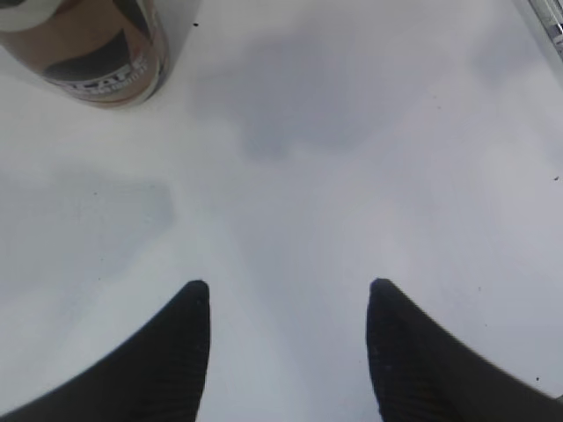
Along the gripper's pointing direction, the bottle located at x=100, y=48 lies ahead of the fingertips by 5 centimeters.
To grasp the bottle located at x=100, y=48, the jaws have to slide left.
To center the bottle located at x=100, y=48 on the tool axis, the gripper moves 6 centimeters left and 7 centimeters up.
